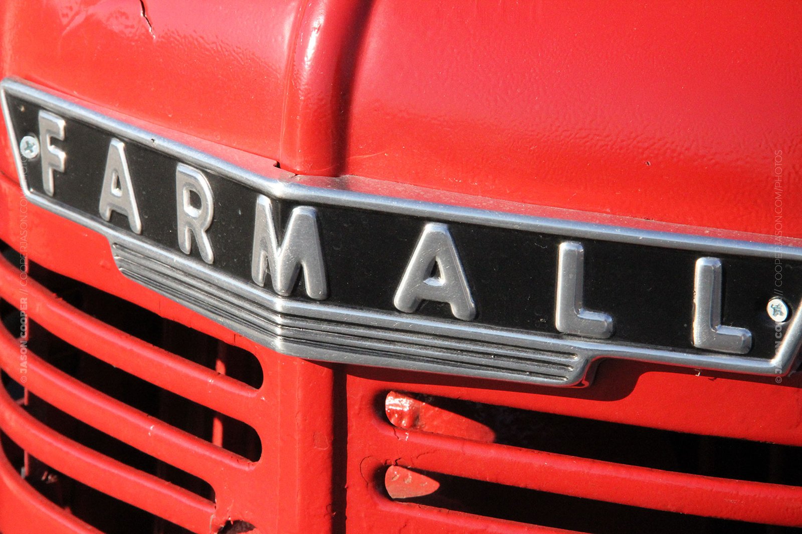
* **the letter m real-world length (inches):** 1.4
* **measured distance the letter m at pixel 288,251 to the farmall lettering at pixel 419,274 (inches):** 1.6
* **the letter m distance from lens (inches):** 14.5
